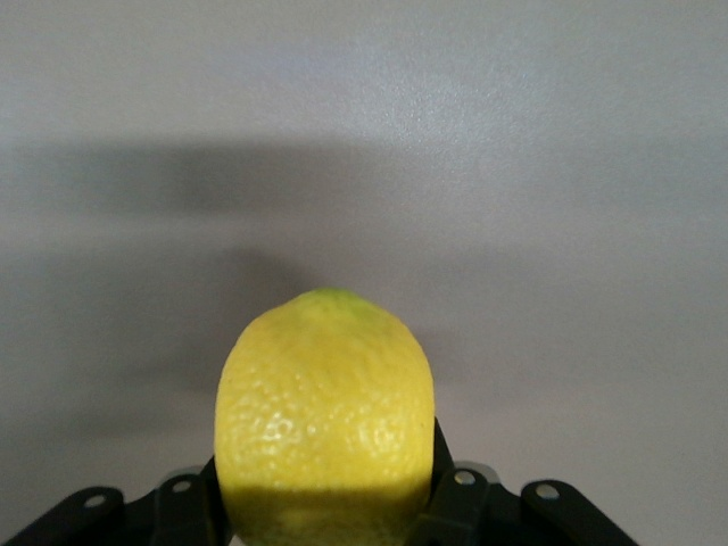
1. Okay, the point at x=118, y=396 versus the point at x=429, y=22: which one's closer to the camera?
The point at x=429, y=22.
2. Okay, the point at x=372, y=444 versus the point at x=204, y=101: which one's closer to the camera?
The point at x=372, y=444.
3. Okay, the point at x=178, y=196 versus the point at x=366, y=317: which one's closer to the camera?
The point at x=366, y=317.
